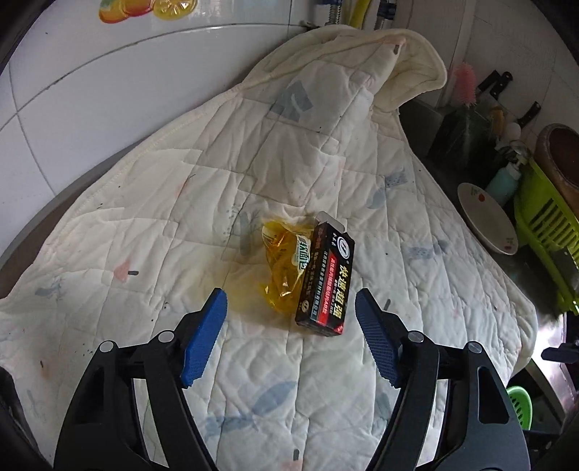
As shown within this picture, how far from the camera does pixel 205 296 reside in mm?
207

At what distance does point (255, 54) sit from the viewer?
20.5 cm

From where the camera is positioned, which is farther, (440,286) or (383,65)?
(440,286)

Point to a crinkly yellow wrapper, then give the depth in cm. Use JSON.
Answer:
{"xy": [284, 266], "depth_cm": 18.2}

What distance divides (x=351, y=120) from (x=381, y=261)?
162 millimetres

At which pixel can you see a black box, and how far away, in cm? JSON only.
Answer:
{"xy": [323, 279], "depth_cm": 19.4}

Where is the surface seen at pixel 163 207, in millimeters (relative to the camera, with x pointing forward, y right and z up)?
(211, -137, 29)

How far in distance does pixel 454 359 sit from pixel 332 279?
0.473ft

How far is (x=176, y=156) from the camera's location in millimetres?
196

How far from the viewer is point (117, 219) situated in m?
0.179

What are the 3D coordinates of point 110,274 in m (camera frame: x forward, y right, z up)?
(0.189, -0.205, -0.046)

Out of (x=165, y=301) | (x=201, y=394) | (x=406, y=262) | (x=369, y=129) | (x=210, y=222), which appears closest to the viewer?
(x=201, y=394)

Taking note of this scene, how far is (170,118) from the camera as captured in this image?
19.1 cm

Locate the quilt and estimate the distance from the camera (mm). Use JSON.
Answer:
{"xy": [326, 380], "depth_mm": 169}

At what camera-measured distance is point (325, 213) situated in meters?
0.260

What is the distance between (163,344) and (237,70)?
27.3 cm

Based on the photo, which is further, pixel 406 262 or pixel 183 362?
pixel 406 262

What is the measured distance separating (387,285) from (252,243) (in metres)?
0.159

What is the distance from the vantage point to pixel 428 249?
263mm

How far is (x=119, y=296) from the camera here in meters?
0.184
